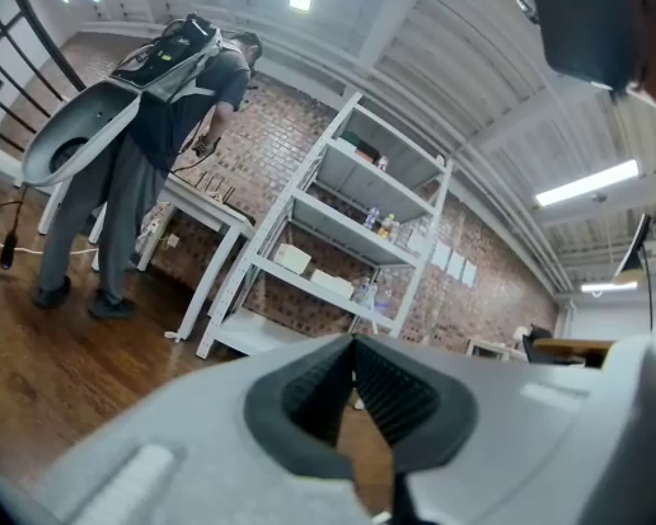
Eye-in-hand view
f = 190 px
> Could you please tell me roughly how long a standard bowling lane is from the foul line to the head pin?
About 18 metres (60 feet)
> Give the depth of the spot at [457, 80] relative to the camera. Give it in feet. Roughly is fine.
approximately 4 ft
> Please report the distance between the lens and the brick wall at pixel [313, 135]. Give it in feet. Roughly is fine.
approximately 5 ft
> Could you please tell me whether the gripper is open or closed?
The gripper looks partly open, with a gap between its dark jaws.
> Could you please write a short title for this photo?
Workshop with person and metal shelves
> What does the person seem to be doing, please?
Handling something at a white table
